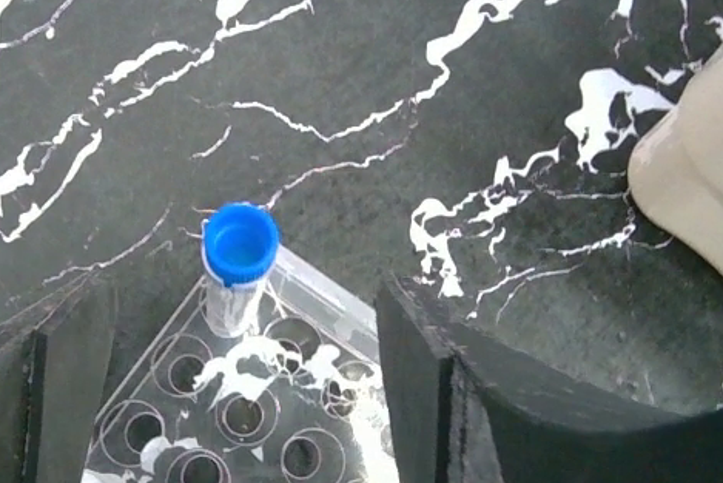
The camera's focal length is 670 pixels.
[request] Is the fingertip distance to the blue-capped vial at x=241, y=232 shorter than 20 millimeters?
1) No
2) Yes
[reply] 1
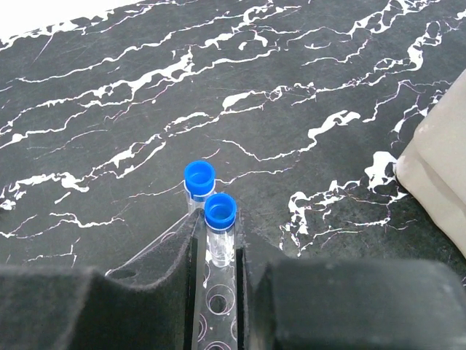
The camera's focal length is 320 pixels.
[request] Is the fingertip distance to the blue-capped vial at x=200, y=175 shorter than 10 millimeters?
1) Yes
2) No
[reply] 2
